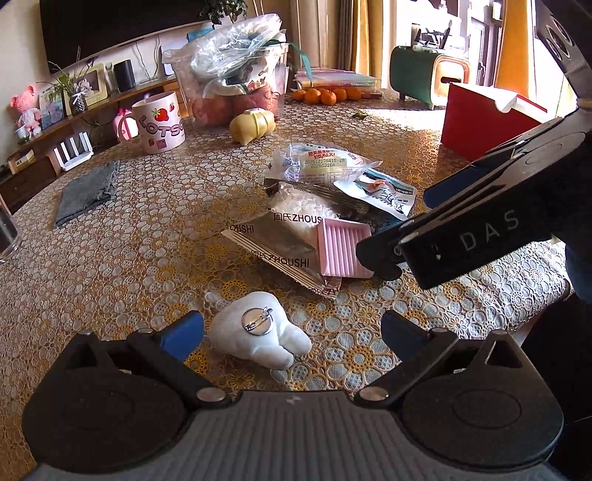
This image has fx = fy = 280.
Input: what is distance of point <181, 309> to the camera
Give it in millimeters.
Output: 192 mm
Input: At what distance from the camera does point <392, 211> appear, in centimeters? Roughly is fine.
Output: 21 cm
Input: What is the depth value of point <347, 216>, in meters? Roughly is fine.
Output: 0.22 m
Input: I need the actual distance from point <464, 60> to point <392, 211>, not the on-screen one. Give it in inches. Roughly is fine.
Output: 24 in
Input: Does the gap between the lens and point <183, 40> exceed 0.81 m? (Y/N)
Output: Y
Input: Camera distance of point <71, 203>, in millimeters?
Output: 312 mm
